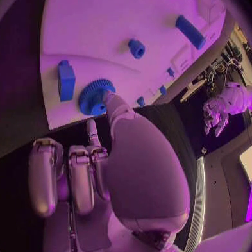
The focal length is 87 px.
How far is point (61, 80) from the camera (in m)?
0.05
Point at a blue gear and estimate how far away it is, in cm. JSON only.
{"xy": [95, 97], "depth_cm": 11.2}
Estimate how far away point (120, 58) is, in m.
0.08
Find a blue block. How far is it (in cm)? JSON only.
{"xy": [67, 79], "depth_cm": 5.6}
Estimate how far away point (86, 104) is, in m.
0.11
